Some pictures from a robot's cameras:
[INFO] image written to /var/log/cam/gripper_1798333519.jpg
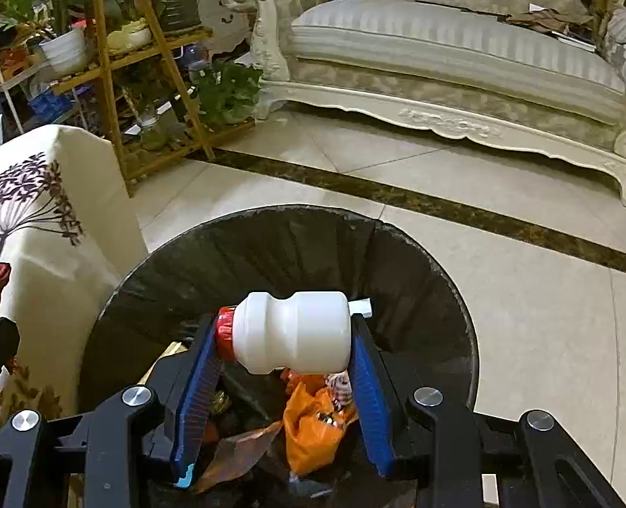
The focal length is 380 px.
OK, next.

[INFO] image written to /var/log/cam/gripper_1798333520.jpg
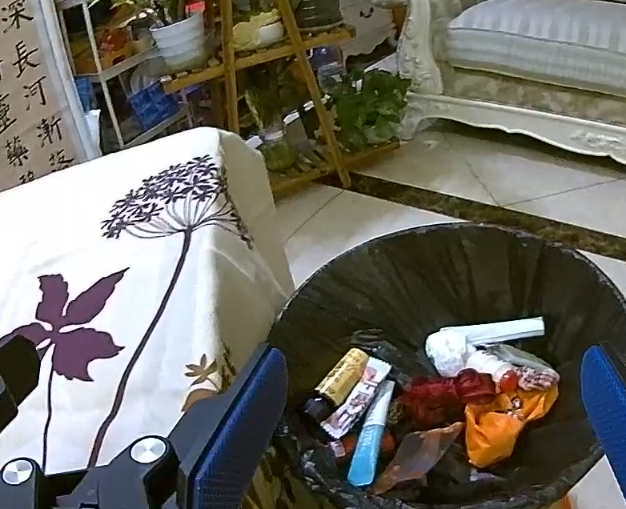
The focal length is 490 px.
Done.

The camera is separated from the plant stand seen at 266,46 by 124.4 cm.
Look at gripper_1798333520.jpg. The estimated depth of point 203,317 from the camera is 28.4 cm.
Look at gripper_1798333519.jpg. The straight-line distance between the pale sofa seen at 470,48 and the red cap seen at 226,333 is 126.3 cm.
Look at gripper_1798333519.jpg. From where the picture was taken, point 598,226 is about 104.8 cm away.
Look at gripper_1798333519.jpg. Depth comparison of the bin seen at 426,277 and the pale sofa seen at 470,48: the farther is the pale sofa.
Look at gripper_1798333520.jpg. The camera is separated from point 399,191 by 147.7 cm.
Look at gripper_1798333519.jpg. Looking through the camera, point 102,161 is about 40.7 cm away.
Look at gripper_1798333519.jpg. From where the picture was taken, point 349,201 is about 118.3 cm away.
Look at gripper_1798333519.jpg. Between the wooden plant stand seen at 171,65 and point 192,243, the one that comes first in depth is point 192,243.
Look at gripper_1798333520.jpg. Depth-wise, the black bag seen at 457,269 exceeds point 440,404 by 10.5 cm.
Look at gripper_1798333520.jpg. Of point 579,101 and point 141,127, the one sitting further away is point 141,127.
